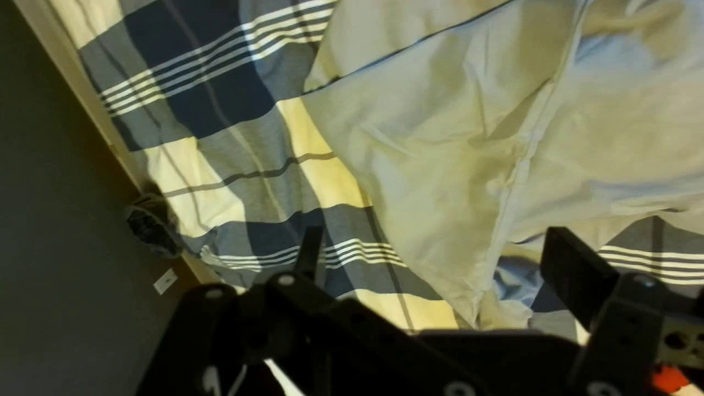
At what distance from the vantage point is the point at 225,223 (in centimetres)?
63.8

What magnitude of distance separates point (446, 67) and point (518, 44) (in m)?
0.062

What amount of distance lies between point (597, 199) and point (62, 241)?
173.4 centimetres

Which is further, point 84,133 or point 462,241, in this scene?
point 84,133

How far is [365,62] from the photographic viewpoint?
0.389 metres

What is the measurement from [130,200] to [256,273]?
1315mm

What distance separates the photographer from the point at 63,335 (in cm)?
148.5

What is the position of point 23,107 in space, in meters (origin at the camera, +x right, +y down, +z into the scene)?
(-1.155, -0.320, 1.409)

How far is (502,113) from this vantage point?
358 mm

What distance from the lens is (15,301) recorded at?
136.9 centimetres

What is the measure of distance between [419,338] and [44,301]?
70.29 inches

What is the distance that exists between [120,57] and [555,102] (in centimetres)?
53.9

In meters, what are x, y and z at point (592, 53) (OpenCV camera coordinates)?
(0.178, -0.109, 0.302)

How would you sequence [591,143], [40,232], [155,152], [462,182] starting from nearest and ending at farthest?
[591,143]
[462,182]
[155,152]
[40,232]

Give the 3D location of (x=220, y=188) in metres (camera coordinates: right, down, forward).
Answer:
(-0.199, -0.016, 0.597)

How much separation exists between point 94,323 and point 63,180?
0.561 meters

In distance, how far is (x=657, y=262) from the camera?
1.325ft

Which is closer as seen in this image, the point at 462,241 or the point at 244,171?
the point at 462,241

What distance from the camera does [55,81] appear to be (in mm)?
1509

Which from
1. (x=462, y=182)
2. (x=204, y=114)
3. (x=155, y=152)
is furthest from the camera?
(x=155, y=152)

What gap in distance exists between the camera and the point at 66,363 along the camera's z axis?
148.8 centimetres

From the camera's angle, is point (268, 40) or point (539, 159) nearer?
point (539, 159)

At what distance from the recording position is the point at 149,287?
5.807ft
